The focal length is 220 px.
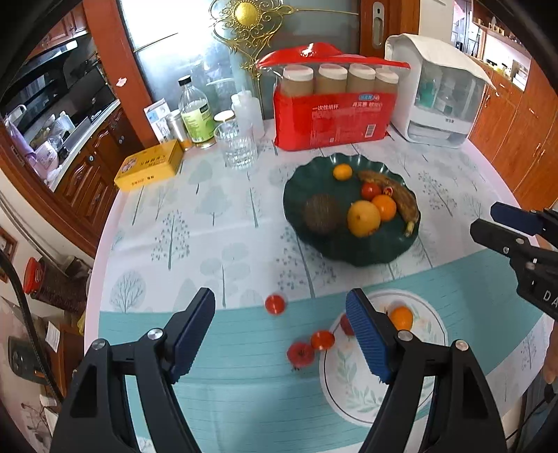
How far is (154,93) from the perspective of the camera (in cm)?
42.9

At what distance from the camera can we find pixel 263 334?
0.268 m

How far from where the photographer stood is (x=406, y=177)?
391 millimetres

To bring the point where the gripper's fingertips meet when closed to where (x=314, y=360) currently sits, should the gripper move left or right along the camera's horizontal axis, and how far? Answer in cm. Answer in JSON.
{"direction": "right", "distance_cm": 4.8}

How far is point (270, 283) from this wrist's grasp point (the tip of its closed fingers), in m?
0.179

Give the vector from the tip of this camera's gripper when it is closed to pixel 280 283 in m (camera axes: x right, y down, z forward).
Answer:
(0.005, 0.034, 0.173)

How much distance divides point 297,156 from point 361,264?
0.279 m

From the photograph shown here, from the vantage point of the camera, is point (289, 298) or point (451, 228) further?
point (451, 228)

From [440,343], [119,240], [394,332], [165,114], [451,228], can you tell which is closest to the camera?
[394,332]

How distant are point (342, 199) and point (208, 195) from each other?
0.851ft

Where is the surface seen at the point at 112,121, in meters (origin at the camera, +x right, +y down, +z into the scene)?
(-1.329, -0.926, 1.148)

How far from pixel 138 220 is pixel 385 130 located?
61.6cm

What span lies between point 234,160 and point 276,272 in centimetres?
26.0

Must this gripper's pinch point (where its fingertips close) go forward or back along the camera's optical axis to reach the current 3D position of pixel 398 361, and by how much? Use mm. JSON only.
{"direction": "back", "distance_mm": 70}

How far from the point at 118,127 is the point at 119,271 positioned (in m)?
1.663

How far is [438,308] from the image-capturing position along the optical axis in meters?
0.251

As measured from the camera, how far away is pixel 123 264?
345mm

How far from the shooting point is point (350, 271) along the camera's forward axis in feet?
0.993

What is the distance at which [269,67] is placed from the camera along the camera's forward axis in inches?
11.17

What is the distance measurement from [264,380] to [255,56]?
684mm

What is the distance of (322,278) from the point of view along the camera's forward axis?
302 mm

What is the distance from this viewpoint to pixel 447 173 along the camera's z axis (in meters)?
0.392

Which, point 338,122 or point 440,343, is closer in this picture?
point 440,343

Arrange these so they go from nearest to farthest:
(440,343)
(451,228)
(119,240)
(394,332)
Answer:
1. (394,332)
2. (440,343)
3. (451,228)
4. (119,240)

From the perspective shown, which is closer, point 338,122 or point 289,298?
point 289,298

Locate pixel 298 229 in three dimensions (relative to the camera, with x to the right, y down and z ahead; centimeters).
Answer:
(3.0, -1.0, 31.6)

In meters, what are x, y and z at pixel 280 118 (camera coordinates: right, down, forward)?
(0.005, -0.233, 0.380)
